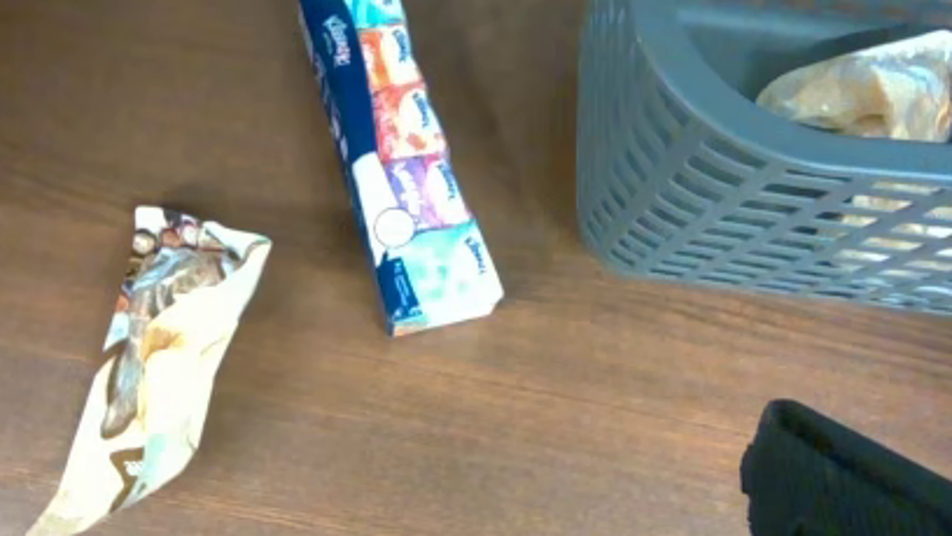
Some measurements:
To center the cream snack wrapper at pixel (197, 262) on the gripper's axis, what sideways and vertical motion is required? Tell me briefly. Move 4.3 inches left and 7.2 inches down.
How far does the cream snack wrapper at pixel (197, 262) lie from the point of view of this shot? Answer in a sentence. The camera is 18.9 inches from the cream snack wrapper at pixel (197, 262).
